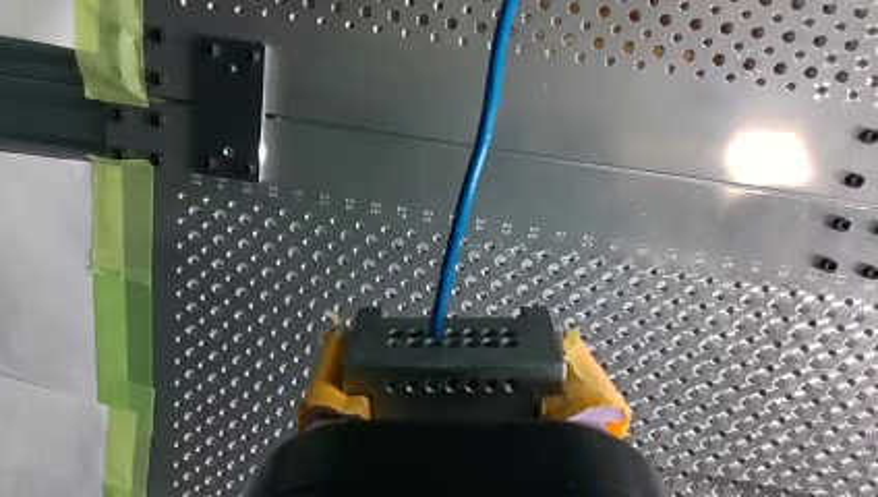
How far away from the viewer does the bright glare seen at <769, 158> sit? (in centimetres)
approx. 42.9 cm
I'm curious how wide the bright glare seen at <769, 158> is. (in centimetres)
approx. 3.6 cm
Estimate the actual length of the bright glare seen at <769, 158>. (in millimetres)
approx. 56 mm
